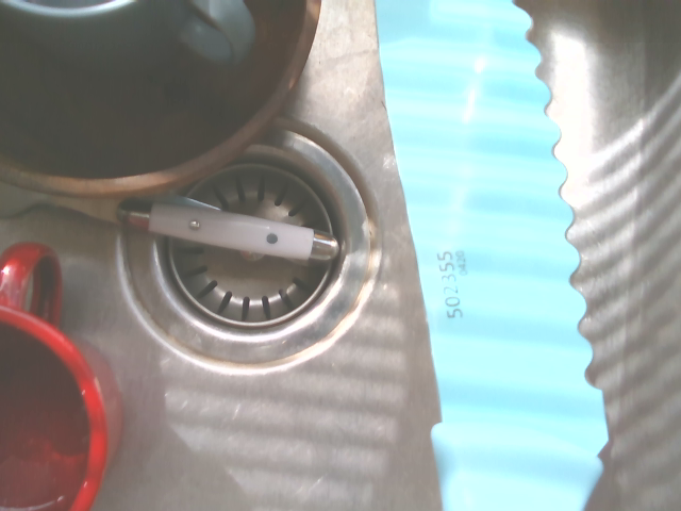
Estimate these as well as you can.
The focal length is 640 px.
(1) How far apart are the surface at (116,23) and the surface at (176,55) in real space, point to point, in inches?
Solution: 2.3
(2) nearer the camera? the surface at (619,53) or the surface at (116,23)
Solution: surface at (116,23)
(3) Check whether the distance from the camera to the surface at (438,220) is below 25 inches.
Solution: Yes.
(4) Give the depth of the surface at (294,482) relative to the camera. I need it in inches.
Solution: 11.2
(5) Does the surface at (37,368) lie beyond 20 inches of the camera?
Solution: No.
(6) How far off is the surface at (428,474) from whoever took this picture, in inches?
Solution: 11.5
